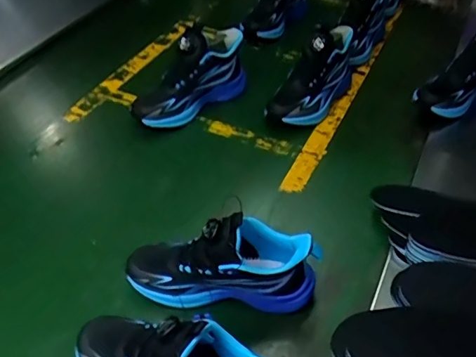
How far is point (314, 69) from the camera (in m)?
0.834
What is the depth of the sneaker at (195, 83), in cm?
86.9
